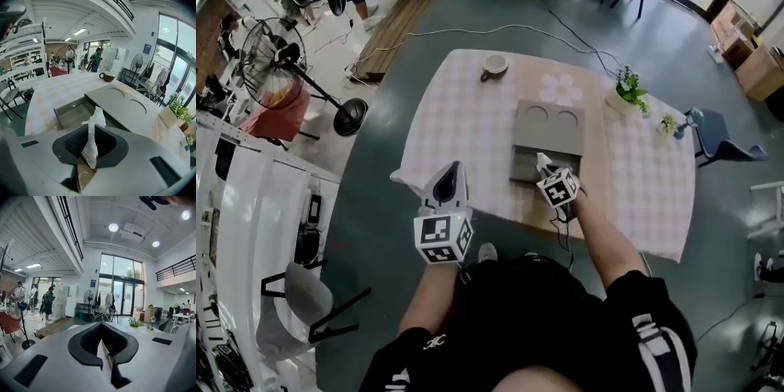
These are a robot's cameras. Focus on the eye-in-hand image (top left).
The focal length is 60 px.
- What's the range from the camera to the spot at pixel 105,56? (in feet)
- Around 9.2 feet
- What's the range from the camera to the spot at pixel 116,69? (in feet)
- Around 8.5 feet
- What's the range from the camera to the spot at pixel 126,52? (in feet)
- Around 7.2 feet
